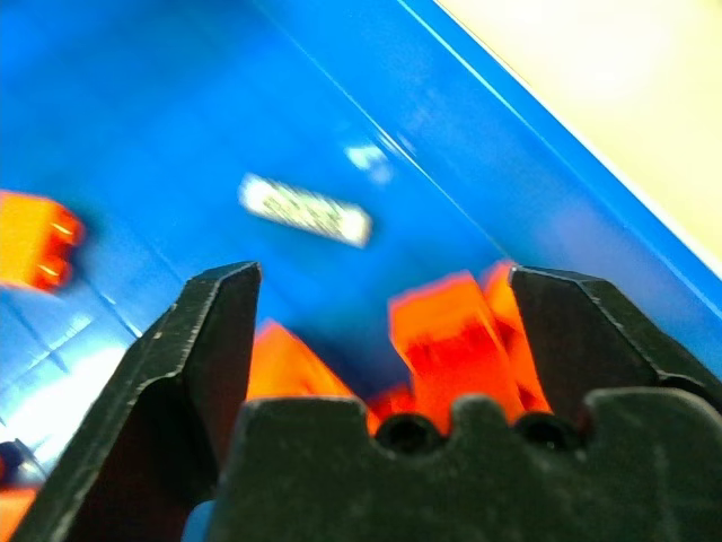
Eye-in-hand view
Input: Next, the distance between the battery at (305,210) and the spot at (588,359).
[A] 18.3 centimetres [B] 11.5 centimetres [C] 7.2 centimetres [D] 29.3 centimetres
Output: [B]
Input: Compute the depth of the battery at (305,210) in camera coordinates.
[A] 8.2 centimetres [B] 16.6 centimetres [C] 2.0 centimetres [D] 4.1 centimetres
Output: [B]
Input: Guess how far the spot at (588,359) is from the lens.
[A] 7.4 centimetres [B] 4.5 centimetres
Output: [A]
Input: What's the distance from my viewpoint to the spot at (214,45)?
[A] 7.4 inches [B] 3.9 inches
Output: [A]
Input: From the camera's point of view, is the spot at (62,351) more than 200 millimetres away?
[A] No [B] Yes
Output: [A]
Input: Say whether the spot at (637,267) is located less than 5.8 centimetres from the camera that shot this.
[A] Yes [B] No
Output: [B]
